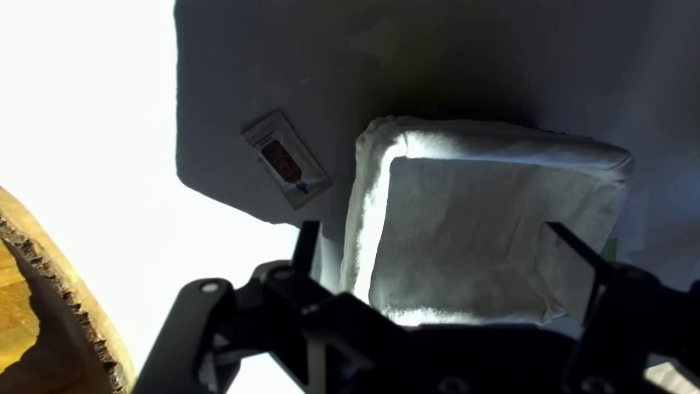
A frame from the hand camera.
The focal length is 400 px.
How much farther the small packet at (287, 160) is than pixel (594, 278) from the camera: 19 cm.
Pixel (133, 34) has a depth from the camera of 26 cm.
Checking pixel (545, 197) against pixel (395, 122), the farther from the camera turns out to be pixel (545, 197).
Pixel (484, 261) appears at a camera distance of 35 cm.
